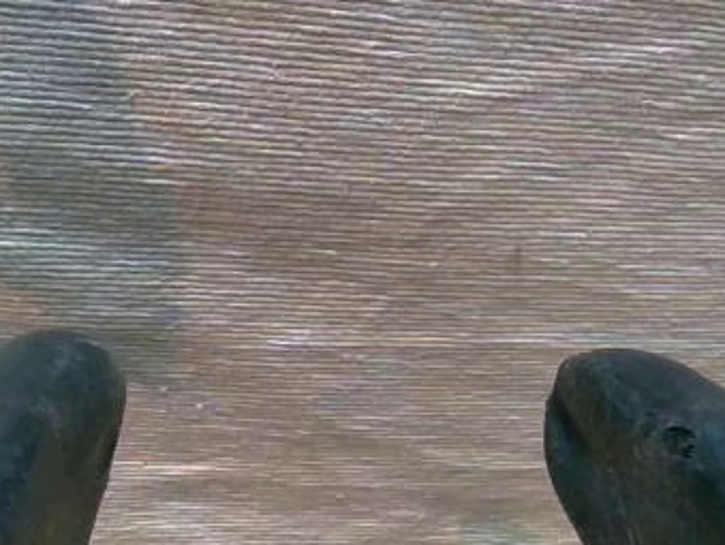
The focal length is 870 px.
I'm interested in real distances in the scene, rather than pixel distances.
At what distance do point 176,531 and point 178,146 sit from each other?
0.10m

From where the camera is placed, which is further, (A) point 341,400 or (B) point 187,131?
(A) point 341,400

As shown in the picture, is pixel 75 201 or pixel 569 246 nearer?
pixel 75 201

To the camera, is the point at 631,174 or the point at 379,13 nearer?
the point at 379,13

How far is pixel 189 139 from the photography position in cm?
16.3

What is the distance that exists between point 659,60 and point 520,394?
83mm

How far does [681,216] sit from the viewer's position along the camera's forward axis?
0.20 m

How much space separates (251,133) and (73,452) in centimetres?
9.6

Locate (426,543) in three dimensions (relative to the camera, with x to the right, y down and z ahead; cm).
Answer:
(1.8, 7.6, 23.6)

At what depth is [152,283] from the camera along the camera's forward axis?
176mm

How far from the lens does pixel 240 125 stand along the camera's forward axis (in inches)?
6.45

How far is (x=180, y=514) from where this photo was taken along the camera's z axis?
0.21 meters

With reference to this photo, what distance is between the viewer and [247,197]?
17.1cm

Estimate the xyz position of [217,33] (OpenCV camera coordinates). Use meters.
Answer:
(-0.027, -0.044, 0.155)

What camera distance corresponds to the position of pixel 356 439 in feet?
0.69

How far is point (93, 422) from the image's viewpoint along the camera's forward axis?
0.290 feet

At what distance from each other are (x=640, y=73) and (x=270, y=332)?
0.09 metres

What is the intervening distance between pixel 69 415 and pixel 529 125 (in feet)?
0.41

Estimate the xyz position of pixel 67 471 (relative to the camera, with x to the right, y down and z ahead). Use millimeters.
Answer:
(-28, 19, 77)

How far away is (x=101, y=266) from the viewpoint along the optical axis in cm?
17.2

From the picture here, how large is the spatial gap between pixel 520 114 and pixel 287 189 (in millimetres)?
49
